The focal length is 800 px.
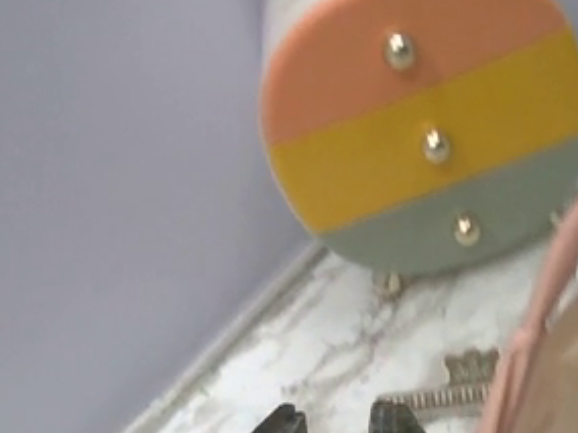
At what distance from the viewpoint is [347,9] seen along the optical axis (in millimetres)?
521

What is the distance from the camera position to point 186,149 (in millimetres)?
688

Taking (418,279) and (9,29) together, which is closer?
(9,29)

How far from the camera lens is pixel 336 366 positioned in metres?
0.632

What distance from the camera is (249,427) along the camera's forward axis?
62.1 cm

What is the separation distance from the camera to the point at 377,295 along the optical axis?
26.62 inches

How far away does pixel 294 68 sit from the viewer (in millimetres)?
543

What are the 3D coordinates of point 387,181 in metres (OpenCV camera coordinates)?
(0.073, -0.024, 0.586)

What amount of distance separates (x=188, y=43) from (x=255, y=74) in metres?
0.071

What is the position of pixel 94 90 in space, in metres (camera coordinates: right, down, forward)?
(-0.143, -0.092, 0.630)

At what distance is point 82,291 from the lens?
650mm

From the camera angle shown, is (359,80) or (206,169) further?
(206,169)

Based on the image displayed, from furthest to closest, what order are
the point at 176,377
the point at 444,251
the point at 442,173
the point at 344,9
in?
the point at 176,377, the point at 444,251, the point at 442,173, the point at 344,9

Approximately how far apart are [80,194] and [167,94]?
10.7 centimetres

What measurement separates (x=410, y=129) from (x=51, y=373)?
0.340 meters

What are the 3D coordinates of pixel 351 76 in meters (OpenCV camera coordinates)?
(0.042, -0.092, 0.543)

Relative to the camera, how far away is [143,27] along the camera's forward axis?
64.5 cm

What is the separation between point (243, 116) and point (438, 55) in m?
0.229

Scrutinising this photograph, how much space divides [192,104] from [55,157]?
4.83 inches

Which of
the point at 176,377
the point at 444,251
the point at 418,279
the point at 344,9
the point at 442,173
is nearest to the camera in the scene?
the point at 344,9

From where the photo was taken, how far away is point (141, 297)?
684 millimetres

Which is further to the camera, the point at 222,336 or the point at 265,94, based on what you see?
the point at 222,336

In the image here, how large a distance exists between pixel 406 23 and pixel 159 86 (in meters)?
0.224
